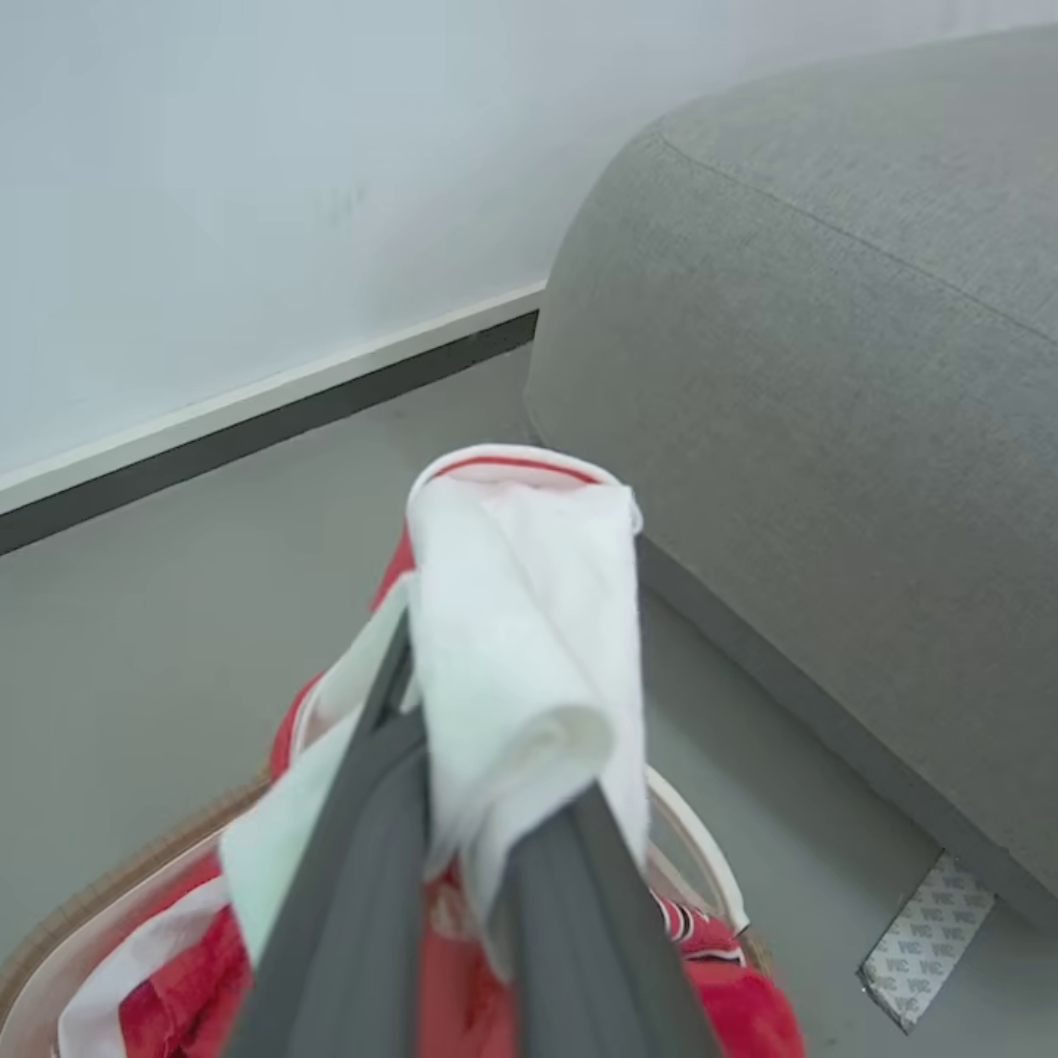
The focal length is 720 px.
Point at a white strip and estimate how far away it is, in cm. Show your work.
Pixel: (926, 941)
Edge pixels: (893, 918), (958, 964)
Apparent size = √((958 − 893)² + (964 − 918)²) = 80 px
Actual size ≈ 4.7 cm
Depth = focal length × actual size ÷ apparent size = 720 × 4.7 ÷ 80 = 42.3 cm
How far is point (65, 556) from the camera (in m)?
0.594
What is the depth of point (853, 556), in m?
0.374
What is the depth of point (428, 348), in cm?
72.8
